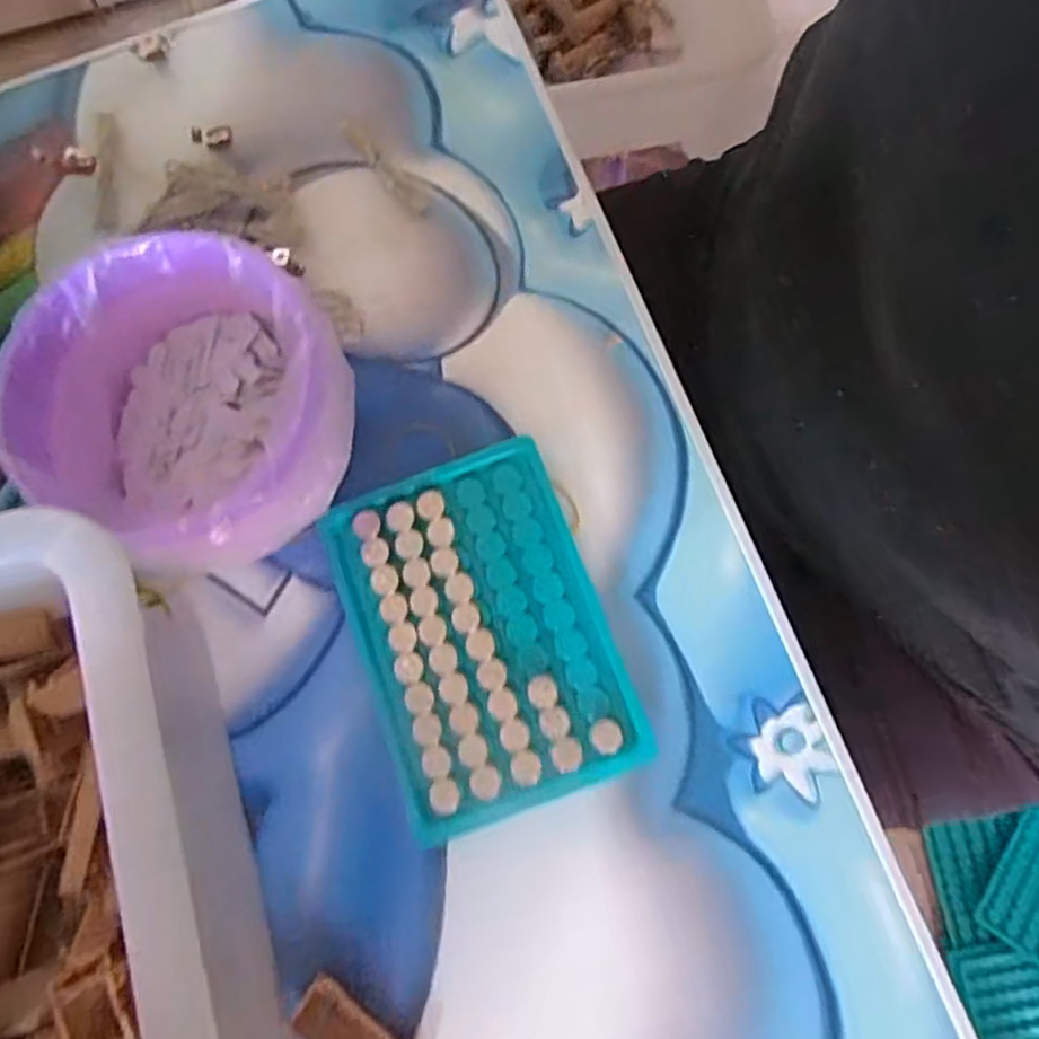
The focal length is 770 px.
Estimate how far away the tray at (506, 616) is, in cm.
30.0
